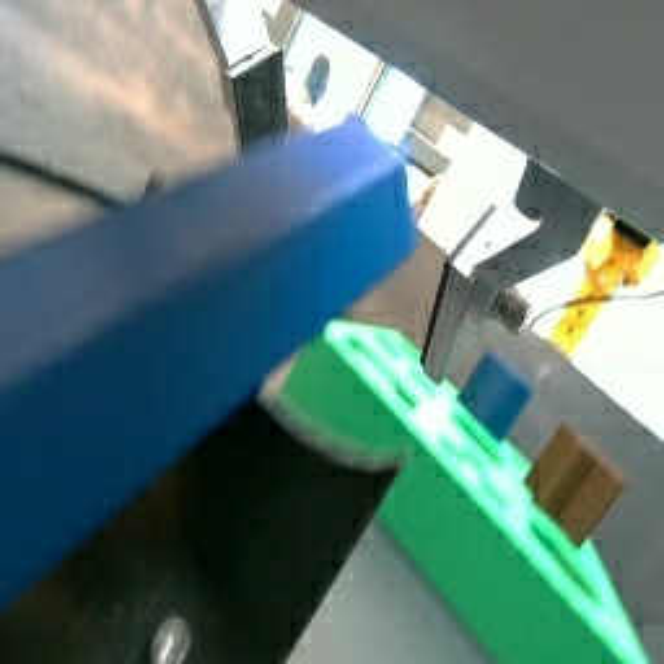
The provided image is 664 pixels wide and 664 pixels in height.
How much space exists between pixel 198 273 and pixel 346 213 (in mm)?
47

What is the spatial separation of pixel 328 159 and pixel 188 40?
0.403 metres

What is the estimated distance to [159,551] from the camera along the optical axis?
5.06 inches

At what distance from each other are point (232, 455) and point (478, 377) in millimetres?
324

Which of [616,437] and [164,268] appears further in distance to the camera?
[616,437]

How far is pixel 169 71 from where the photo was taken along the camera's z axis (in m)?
0.406

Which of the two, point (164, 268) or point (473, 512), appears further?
point (473, 512)

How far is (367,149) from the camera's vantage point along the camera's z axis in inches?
5.19

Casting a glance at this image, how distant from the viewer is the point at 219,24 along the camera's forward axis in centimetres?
14.1

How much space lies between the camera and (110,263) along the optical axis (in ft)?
0.273

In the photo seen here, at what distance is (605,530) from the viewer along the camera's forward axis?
439 mm

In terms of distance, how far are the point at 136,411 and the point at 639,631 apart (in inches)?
20.79

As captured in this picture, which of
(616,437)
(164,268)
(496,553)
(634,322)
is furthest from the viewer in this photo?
(634,322)

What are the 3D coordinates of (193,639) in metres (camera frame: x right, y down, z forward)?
(-0.038, 0.066, 0.115)

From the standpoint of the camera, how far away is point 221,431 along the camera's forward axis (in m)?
0.130

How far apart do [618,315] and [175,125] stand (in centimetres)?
121.9

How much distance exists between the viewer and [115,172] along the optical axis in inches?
13.05

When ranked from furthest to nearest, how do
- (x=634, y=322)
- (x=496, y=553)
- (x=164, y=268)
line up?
1. (x=634, y=322)
2. (x=496, y=553)
3. (x=164, y=268)

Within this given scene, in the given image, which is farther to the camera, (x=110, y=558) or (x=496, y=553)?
(x=496, y=553)

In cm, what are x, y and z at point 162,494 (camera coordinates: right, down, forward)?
(-5.6, 4.2, 13.8)

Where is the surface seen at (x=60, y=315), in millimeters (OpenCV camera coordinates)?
(-49, -2, 74)

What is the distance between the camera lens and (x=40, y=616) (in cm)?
9.7

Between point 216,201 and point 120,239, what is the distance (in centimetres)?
2.4
